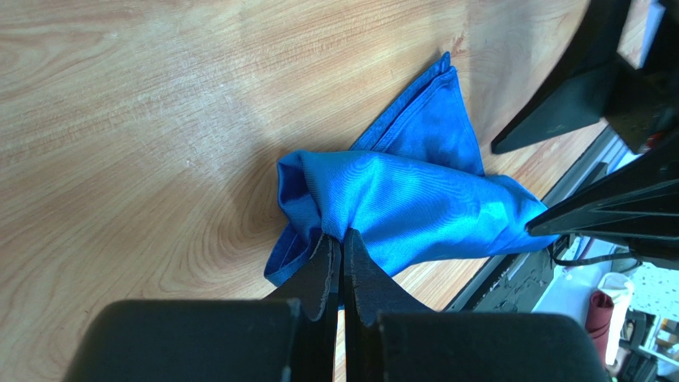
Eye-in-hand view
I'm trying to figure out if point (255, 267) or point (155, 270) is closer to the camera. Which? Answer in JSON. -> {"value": "point (155, 270)"}
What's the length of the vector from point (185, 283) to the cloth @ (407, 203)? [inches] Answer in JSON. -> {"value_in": 4.2}
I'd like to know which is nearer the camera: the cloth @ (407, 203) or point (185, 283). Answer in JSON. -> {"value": "point (185, 283)"}
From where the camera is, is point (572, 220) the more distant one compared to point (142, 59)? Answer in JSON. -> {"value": true}
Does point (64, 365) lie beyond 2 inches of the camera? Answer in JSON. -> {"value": true}
